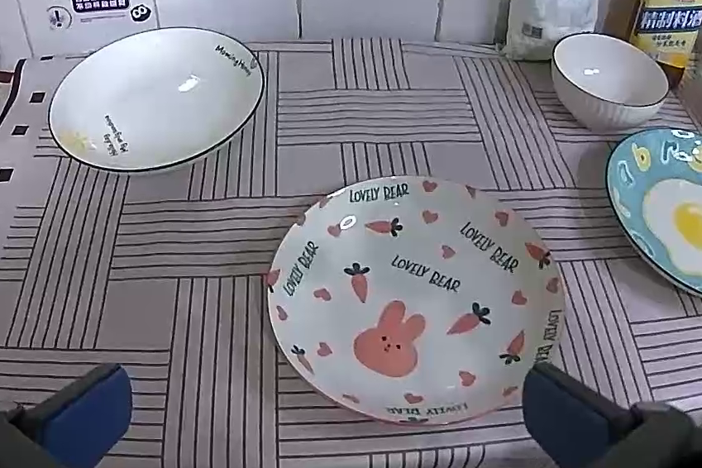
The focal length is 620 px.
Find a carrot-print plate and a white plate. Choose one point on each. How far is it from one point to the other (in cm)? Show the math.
Carrot-print plate: pixel (417, 298), depth ≈ 43.0 cm
White plate: pixel (164, 97), depth ≈ 58.6 cm
Gap across the image ≈ 28.4 cm
Depth gap = 58.6 - 43.0 = 15.6 cm
Straight-line distance = √(gap across the image² + depth gap²) = √(28.4² + 15.6²) = 32.4 cm
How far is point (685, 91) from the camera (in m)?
0.613
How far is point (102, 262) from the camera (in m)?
0.461
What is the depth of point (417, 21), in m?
0.647
